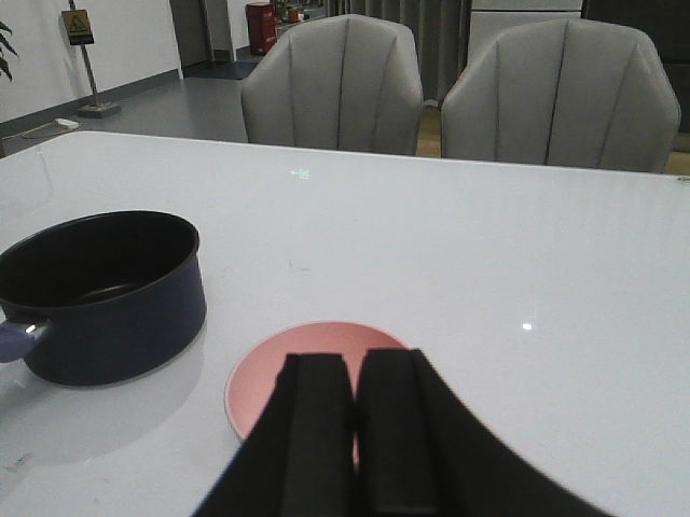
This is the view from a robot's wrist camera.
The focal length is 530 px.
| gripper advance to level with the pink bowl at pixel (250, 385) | 21.5 cm |
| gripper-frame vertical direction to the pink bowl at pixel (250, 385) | down |
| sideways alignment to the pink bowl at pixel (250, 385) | left 6.8 cm |
